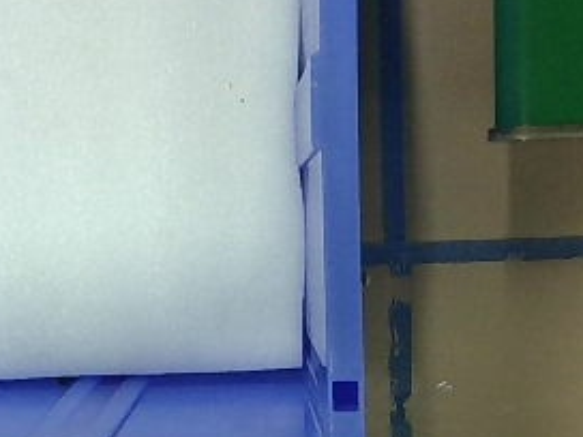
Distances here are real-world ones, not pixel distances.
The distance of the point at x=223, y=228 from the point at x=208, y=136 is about 4 cm.
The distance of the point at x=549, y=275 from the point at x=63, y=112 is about 23 cm.
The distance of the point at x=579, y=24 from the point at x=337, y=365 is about 16 cm.
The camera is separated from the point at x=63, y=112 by 42 cm.
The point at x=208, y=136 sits 42 cm from the camera.
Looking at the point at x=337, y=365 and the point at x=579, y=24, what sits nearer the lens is the point at x=337, y=365.
